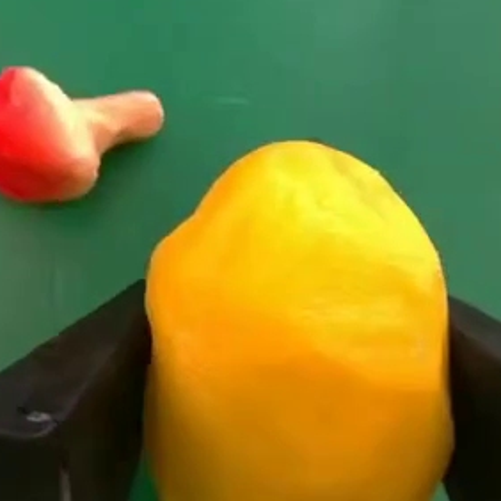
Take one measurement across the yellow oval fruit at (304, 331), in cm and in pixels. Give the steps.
True size ≈ 4.3 cm
Edge pixels: (153, 331), (446, 331)
Size in pixels = 446 − 153 = 293 px
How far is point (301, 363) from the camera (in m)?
0.076
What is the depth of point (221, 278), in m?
0.082
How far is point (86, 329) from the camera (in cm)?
8.1
